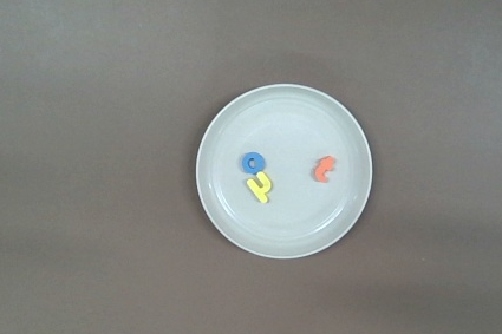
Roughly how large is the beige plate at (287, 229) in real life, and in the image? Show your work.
Real size ~ 20.0 cm
Opposite edges: (222, 233), (346, 109)
Size in the image = sqrt((346 - 222)**2 + (233 - 109)**2) = 175 px
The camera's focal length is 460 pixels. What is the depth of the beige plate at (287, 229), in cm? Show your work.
Distance = focal length * real size / size in the image = 460 * 20.0 / 175 = 52.6 cm
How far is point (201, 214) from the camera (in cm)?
55.8
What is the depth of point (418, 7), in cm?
49.2
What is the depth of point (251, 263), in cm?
57.3
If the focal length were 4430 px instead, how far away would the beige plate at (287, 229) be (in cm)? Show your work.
Distance = focal length * real size / size in the image = 4430 * 20.0 / 175 = 506.3 cm
